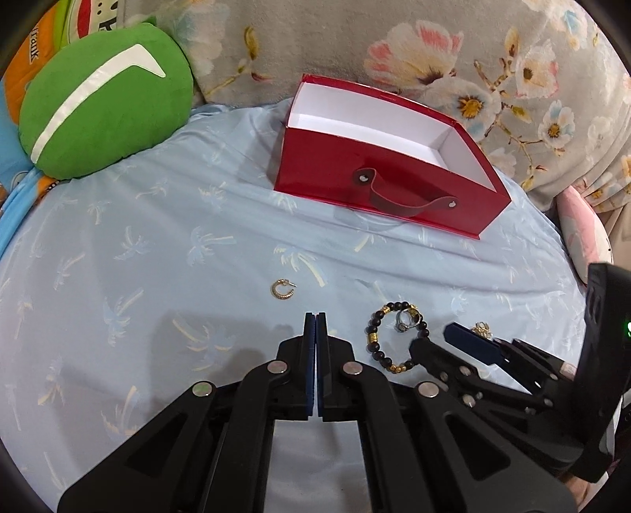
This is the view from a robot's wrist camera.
Measured from the camera, the spot at 217,325 is 17 centimeters away.
Looking at the spot at 392,280 and the spot at 235,136, what sits nearer the lens is the spot at 392,280.
Compared with the spot at 299,287, the spot at 279,131 is farther from the lens by 16 centimeters.
The spot at 331,415 lies at roughly 7 centimeters from the camera.
The distance from the camera to the spot at 381,275 is 23 centimeters.
From the spot at 299,287 to the spot at 235,136 it is 27 centimeters.
